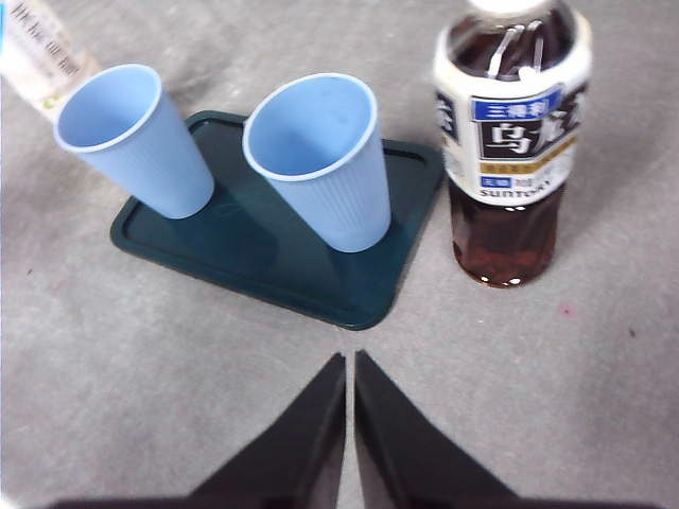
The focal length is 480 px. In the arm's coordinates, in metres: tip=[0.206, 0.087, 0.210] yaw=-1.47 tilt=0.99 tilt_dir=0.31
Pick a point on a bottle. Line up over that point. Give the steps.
Bottle: pixel (512, 64)
Going straight down, the gripper lands at: (445, 483)
Offset right in the picture ≈ 0.060 m
Offset up in the picture ≈ 0.115 m
Picture right, in the arm's axes = (cos(yaw), sin(yaw)) = (cos(-1.47), sin(-1.47)) = (0.101, -0.995)
Picture up, in the arm's axes = (-sin(yaw), cos(yaw)) = (0.995, 0.101)
Move = offset right × picture right + offset up × picture up = 0.060 × (0.101, -0.995) + 0.115 × (0.995, 0.101) = (0.120, -0.048) m
New position = tip + move = (0.206, 0.087) + (0.120, -0.048) = (0.326, 0.039) m
Distance to move = √(0.120² + (-0.048)²) = 0.129 m
Lined up before moving (within 0.02 m)? 0.129 ≥ 0.02, so no
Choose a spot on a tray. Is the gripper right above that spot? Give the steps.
Tray: pixel (246, 244)
Going straight down, the gripper lands at: (445, 483)
Offset right in the picture ≈ -0.139 m
Offset up in the picture ≈ 0.178 m
Picture right, in the arm's axes = (cos(yaw), sin(yaw)) = (cos(-1.47), sin(-1.47)) = (0.101, -0.995)
Picture up, in the arm's axes = (-sin(yaw), cos(yaw)) = (0.995, 0.101)
Move = offset right × picture right + offset up × picture up = -0.139 × (0.101, -0.995) + 0.178 × (0.995, 0.101) = (0.163, 0.156) m
New position = tip + move = (0.206, 0.087) + (0.163, 0.156) = (0.369, 0.243) m
Distance to move = √(0.163² + 0.156²) = 0.226 m
Lined up (within 0.02 m)? 0.226 ≥ 0.02, so no
